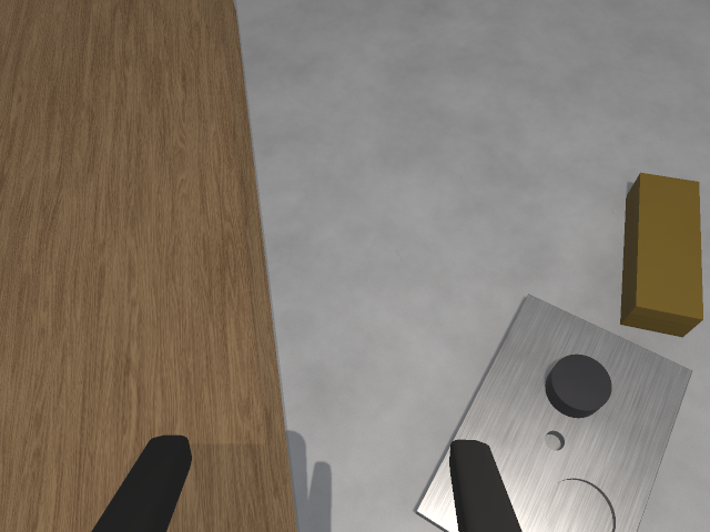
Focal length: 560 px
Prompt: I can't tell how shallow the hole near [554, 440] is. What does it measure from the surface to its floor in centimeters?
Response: About 1.0 cm

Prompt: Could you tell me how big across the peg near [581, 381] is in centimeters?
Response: About 3.8 cm

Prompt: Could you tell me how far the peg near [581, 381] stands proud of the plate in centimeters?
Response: About 1.9 cm

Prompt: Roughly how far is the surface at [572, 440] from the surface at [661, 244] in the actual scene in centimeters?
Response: About 16.3 cm

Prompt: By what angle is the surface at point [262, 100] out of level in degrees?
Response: About 0°

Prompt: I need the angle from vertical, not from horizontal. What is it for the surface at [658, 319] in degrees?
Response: About 0°

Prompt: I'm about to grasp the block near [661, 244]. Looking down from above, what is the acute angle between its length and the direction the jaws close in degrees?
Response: About 76°

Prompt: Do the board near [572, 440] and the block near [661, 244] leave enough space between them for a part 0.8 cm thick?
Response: Yep

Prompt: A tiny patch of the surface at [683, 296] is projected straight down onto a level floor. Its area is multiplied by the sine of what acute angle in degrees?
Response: About 90°

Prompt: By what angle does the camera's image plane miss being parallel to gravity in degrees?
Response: About 60°

